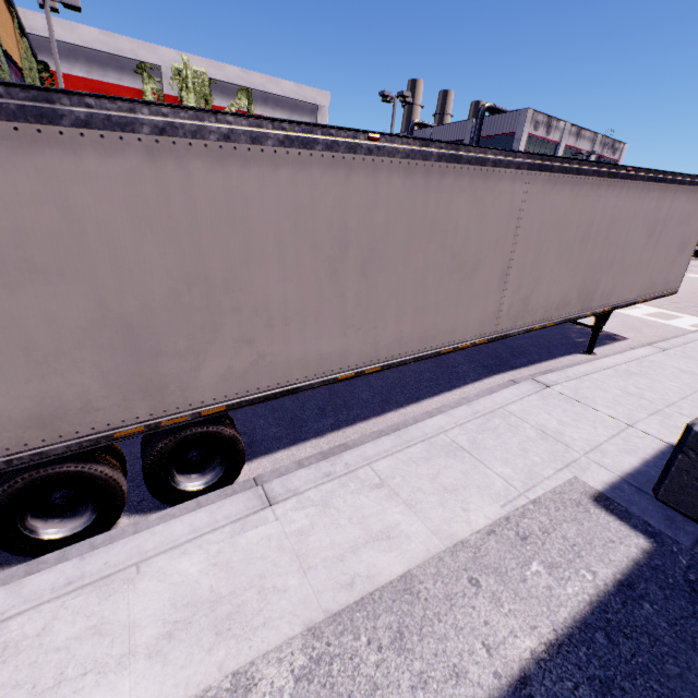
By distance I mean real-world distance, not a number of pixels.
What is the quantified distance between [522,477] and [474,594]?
1.82 metres

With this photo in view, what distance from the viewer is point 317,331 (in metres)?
4.13

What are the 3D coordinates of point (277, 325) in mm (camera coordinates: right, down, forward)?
(-785, -258, 3836)

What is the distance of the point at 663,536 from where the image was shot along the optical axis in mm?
3465

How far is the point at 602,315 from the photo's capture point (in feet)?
26.7

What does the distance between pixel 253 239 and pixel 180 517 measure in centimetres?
291

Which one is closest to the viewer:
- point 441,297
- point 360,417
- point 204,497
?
point 204,497

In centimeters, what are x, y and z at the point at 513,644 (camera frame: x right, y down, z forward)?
(116, 208, 246)

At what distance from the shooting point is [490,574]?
2.94 m

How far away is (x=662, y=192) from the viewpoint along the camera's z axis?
7172mm

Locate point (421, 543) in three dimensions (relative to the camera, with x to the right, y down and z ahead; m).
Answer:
(0.68, 1.82, 3.27)

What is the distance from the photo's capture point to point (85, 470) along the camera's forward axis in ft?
11.0

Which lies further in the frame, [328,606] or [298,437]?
[298,437]

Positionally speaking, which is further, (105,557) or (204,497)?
(204,497)

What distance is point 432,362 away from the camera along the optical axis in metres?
7.52

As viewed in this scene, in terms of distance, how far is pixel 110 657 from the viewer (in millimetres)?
2289

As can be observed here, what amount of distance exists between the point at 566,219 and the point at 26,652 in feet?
26.0

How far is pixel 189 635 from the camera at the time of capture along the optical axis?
8.00ft

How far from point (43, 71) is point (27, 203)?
20.0 meters

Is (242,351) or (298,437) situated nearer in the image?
(242,351)

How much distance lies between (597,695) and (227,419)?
3.98 metres

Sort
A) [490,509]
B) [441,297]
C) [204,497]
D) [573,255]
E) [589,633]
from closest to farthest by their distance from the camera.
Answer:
1. [589,633]
2. [490,509]
3. [204,497]
4. [441,297]
5. [573,255]

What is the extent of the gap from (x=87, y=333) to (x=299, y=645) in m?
2.91
